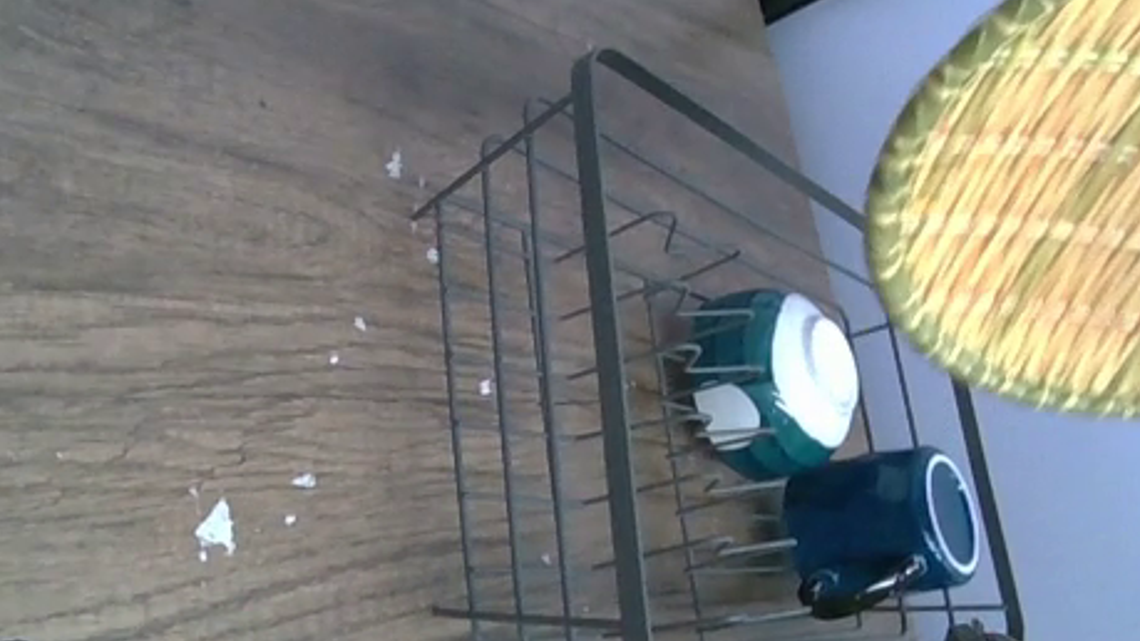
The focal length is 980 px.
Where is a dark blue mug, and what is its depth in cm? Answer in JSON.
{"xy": [882, 525], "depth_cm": 55.7}
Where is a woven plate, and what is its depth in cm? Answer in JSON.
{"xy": [1064, 207], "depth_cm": 26.3}
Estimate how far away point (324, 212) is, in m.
0.413
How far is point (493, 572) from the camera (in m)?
0.430
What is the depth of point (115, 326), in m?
0.328
